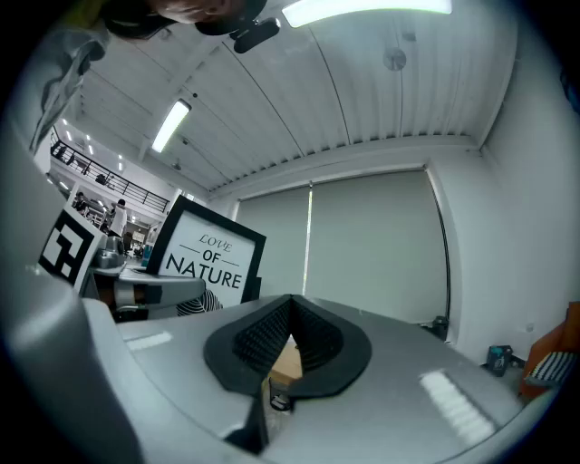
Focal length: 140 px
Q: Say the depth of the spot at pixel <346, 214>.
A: Estimated at 1.70 m.
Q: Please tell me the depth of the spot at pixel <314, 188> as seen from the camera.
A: It's roughly 2.07 m from the lens.
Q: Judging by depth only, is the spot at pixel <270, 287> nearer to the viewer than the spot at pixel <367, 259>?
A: No
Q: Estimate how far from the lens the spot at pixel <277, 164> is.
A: Its depth is about 2.23 m.
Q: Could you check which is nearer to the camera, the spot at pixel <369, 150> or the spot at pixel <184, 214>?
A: The spot at pixel <184, 214> sits closer.
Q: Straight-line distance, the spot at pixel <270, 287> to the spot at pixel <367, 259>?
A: Somewhere around 1.33 m.
